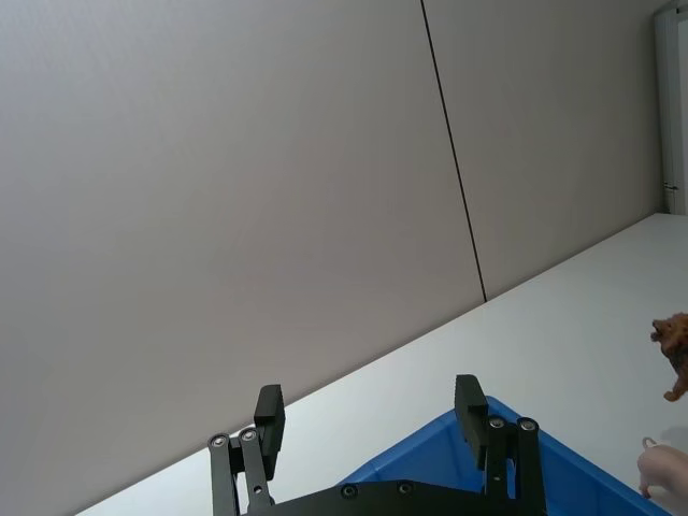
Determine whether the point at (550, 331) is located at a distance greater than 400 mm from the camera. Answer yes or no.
Yes.
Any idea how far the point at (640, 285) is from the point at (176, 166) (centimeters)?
Roughly 64.3 cm.
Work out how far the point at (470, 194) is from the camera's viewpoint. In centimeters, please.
Maybe 64.1 cm.
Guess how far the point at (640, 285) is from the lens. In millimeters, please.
The depth is 602 mm.
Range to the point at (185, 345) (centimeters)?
The point at (185, 345) sits about 51.5 cm away.
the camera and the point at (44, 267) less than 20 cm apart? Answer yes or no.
No.
